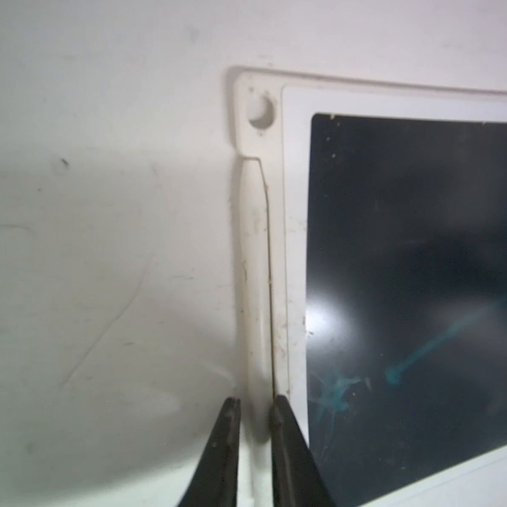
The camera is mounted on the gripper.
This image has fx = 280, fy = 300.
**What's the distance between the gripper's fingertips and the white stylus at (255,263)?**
Around 4.7 centimeters, I'd say.

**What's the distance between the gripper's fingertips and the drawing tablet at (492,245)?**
Around 10.8 centimeters, I'd say.

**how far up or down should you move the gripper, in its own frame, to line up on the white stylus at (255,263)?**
Go 4.5 centimeters up.

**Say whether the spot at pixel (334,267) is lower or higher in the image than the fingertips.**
The spot at pixel (334,267) is higher in the image.

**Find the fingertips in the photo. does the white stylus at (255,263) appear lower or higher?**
The white stylus at (255,263) is higher in the photo.

